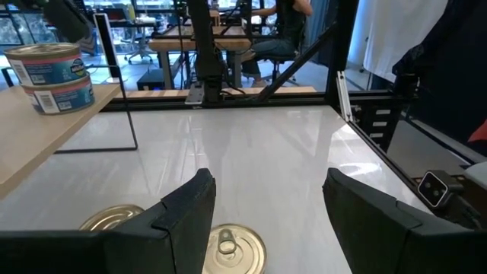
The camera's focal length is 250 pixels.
The gold lid at 112,216: how do the jaws need to move on all three axes to get there (cm)? -> left: 18.7, down: 15.0, forward: 17.1
Left/right offset of the gold-lidded tin at 236,250 with respect to the end effector (cm)? -> left: 2.2
For alignment with the blue-and-red labelled tin at 46,64, what lateral step should the arm take (cm)? -> left: 27.0
How far ahead, along the approach direction, is the gold-lidded tin at 236,250 from the gripper fingers (cm)? -> 12.4
Going 40 centimeters along the direction the fingers point: short of the blue-and-red labelled tin at 46,64 still? -> No
